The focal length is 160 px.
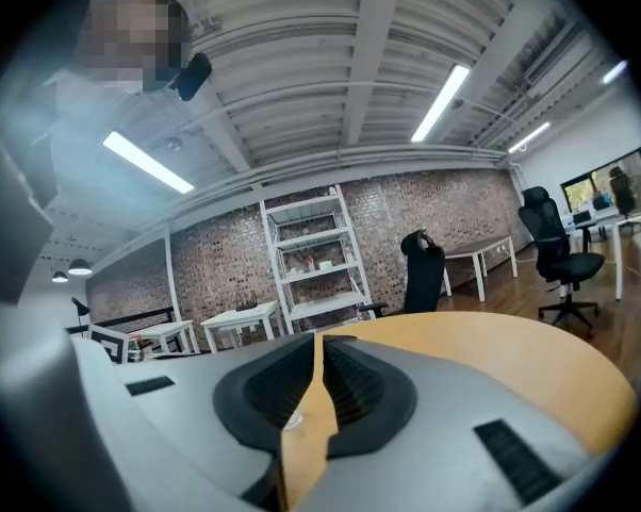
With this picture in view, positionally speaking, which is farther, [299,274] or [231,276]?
[231,276]

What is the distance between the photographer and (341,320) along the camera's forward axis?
2288 millimetres

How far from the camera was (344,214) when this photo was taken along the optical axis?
5.964 feet

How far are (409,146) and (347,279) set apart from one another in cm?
232.7

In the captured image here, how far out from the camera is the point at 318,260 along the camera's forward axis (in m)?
2.393

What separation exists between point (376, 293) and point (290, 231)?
5.337 feet

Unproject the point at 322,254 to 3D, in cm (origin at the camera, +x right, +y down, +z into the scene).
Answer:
(2.4, -1.6, 240.0)

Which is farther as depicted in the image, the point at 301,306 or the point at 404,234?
the point at 404,234

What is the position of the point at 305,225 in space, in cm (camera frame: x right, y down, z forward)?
(-23.9, -47.9, 244.6)

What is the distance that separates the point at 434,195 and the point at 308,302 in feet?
9.680

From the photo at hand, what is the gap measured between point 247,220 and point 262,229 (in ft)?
1.039

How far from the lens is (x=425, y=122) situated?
134.7 cm

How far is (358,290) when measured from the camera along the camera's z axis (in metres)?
2.129

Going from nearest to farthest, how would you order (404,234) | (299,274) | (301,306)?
(299,274), (301,306), (404,234)

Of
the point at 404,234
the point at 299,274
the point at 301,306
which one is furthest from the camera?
the point at 404,234

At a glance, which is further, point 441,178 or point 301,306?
point 441,178

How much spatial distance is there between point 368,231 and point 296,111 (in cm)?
195.5

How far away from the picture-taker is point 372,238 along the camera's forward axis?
95.45 inches

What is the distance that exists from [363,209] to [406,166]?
50.45 inches

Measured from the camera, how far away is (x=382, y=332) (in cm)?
56.4

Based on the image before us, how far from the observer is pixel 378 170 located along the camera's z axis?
253.1 cm

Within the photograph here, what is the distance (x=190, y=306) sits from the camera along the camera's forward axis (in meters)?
2.352

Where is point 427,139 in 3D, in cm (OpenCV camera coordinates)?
(198.6, -213.4, 224.6)
